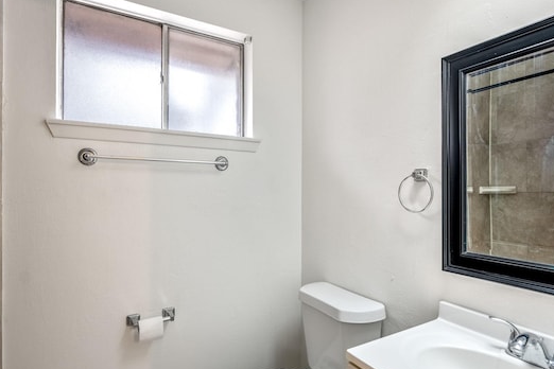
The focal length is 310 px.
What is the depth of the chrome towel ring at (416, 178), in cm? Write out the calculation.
Edges: (416, 168), (416, 213)
True size ~ 18.0 cm
Size in pixels = 213 - 168 = 45 px
Distance from the camera = focal length * true size / size in pixels = 310 * 18.0 / 45 = 124.0 cm
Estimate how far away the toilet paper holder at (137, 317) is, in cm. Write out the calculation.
Edges: (125, 322), (175, 313)
True size ~ 24.1 cm
Size in pixels = sqrt((175 - 125)**2 + (322 - 313)**2) = 51 px
Distance from the camera = focal length * true size / size in pixels = 310 * 24.1 / 51 = 146.5 cm
